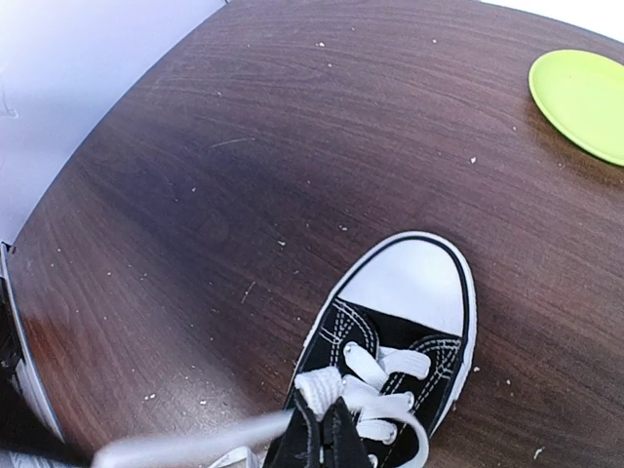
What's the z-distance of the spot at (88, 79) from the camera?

Looks like 46.1 cm.

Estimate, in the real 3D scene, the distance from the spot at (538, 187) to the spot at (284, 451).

Somewhere around 23.4 cm.

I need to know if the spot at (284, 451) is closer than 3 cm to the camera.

no

